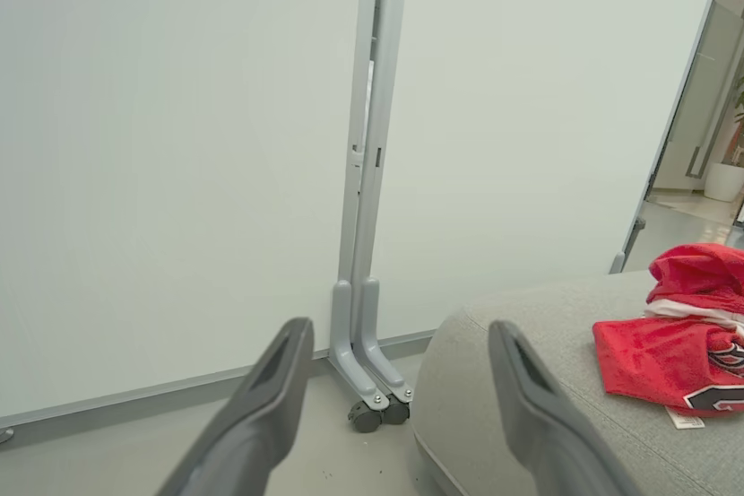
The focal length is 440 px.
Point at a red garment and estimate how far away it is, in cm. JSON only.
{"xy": [692, 357], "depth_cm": 40.6}
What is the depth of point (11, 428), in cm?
71.4
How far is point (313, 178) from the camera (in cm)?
76.7
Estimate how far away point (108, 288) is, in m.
0.659
